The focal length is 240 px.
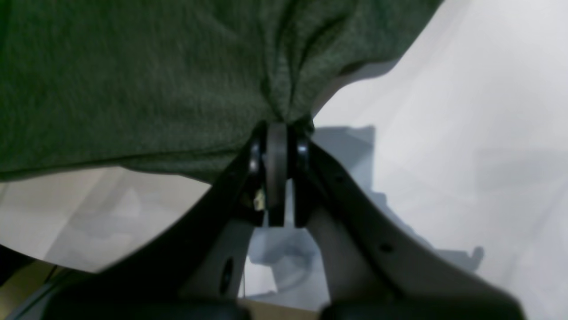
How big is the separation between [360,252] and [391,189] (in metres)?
0.08

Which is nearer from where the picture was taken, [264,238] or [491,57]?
[491,57]

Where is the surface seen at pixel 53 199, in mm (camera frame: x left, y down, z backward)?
(162, 28, -168)

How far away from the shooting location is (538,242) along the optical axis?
0.13m

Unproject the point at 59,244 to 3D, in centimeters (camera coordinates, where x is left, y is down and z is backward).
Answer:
(16.9, 6.3, -18.0)

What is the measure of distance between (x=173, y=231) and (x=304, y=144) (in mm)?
53

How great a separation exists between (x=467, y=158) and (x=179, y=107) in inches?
5.81

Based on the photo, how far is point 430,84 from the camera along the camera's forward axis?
110mm

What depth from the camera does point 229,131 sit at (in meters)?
0.13

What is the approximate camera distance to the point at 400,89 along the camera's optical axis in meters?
0.11

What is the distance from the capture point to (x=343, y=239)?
0.07m

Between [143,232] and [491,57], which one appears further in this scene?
[143,232]

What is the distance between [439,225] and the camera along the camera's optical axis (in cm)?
13.1

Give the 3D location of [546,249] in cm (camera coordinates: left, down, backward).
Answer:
(-14.0, 4.8, -12.7)

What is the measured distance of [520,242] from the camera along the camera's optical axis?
0.13 m

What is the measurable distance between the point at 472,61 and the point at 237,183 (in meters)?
0.11

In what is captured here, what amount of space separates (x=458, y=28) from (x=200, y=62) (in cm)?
11.7

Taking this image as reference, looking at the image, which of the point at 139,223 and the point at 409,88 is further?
the point at 139,223

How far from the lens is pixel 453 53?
10.5 centimetres

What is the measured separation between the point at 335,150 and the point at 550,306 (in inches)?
6.21

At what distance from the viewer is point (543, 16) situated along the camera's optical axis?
95mm
